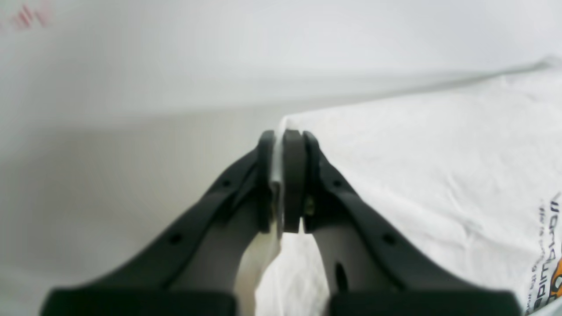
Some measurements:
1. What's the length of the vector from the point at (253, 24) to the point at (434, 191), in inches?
7 in
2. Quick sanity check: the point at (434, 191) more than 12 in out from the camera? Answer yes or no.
no
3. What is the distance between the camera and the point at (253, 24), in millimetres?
151 mm
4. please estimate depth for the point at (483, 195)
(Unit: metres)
0.19 m
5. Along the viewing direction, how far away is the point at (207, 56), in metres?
0.15 m
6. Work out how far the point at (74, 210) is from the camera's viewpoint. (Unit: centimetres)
14 cm
